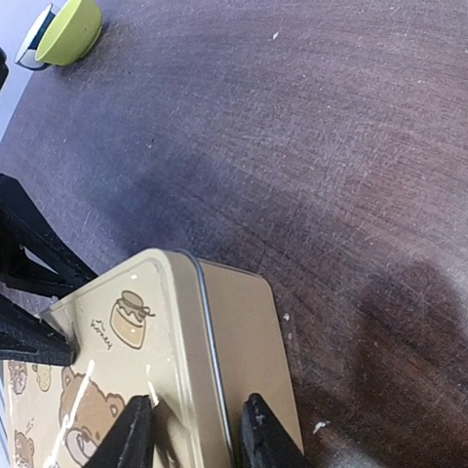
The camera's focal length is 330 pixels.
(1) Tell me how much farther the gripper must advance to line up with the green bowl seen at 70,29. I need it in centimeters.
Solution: 32.7
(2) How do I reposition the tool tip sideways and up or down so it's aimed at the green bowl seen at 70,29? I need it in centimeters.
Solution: left 14.4 / up 17.6
